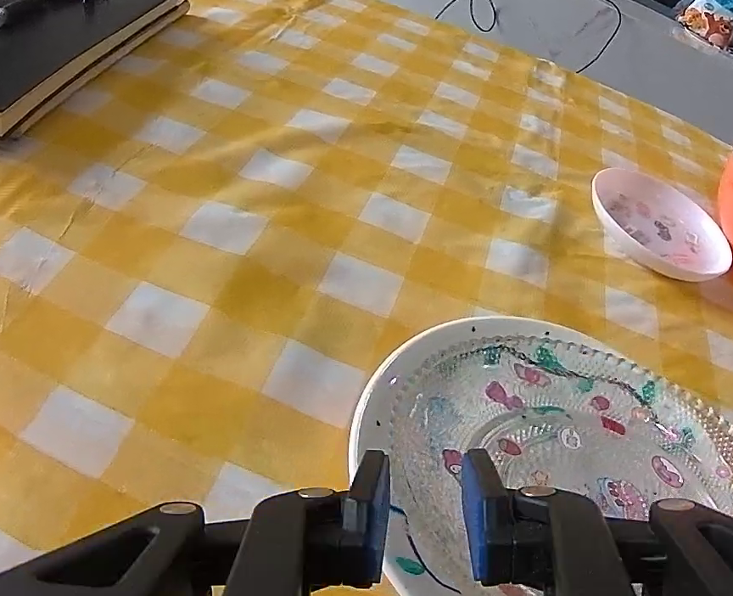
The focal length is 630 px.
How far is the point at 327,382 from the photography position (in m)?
0.211

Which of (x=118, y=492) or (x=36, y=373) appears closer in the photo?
(x=118, y=492)

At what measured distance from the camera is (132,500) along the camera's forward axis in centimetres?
16.4

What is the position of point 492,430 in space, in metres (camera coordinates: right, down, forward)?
(0.041, 0.043, 0.200)

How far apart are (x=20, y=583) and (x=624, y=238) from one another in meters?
0.305

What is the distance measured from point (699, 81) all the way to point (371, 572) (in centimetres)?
157.4

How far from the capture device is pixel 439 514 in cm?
17.3

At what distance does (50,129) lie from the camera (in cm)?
27.7

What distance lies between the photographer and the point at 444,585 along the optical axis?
0.155 m

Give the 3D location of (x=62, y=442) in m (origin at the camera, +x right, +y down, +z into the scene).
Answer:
(-0.092, 0.042, 0.170)

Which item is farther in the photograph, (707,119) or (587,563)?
(707,119)

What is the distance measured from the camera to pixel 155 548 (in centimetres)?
8.1

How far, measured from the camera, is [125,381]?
0.630 ft

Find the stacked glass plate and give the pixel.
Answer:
[565,428]

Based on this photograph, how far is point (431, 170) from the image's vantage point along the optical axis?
1.072 ft

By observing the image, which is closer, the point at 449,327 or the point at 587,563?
the point at 587,563

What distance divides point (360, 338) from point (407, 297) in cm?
3.2

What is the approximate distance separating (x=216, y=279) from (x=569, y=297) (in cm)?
15.5
